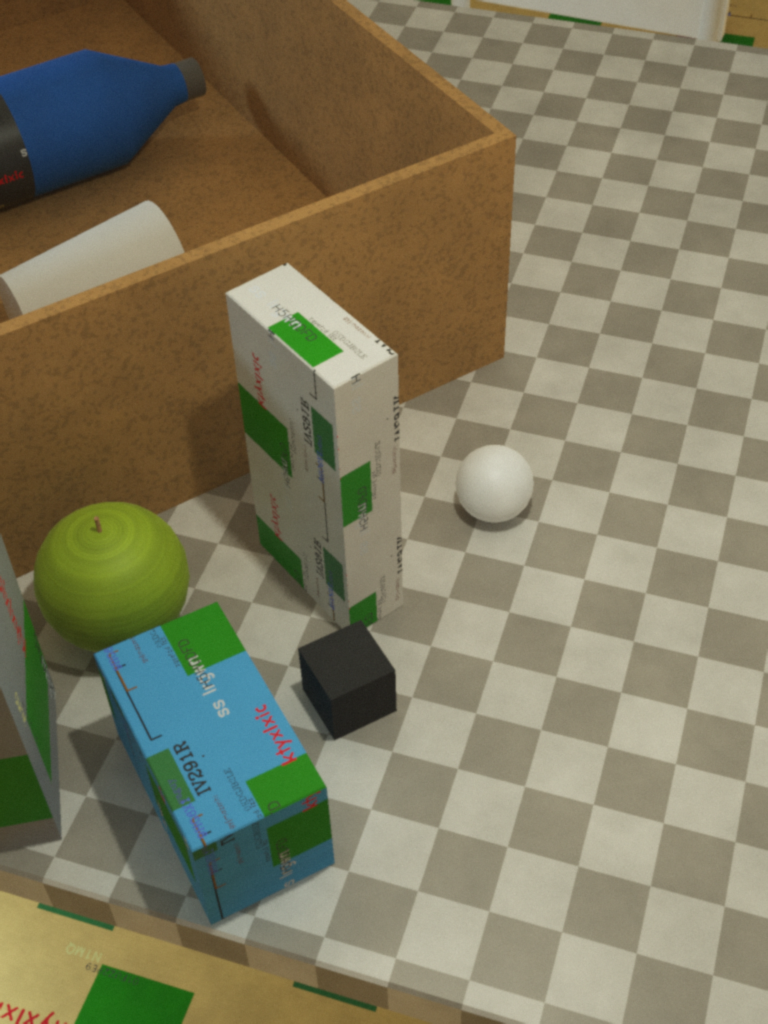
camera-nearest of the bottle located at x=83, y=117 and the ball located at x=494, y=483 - The ball.
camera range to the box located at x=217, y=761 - 63.1cm.
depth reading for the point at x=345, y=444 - 65.6cm.
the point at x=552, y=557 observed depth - 80.3cm.
